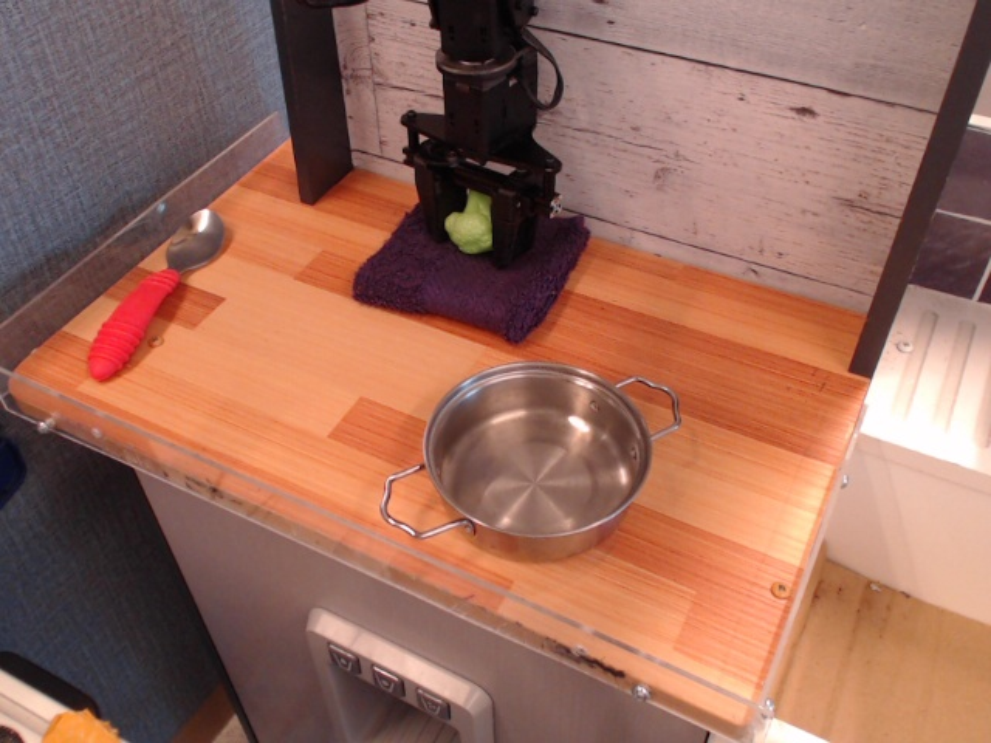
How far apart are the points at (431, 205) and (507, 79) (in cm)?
8.6
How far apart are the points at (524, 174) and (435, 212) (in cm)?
6.4
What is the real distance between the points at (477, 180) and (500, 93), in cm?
5.0
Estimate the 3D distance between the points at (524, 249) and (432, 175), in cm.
6.5
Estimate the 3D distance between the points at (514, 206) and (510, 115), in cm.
4.7
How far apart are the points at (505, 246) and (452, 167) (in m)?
0.05
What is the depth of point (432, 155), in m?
0.51
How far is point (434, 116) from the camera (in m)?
0.52
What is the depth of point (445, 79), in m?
0.47
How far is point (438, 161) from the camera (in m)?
0.51
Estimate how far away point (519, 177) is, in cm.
48.5
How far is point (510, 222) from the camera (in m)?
0.49
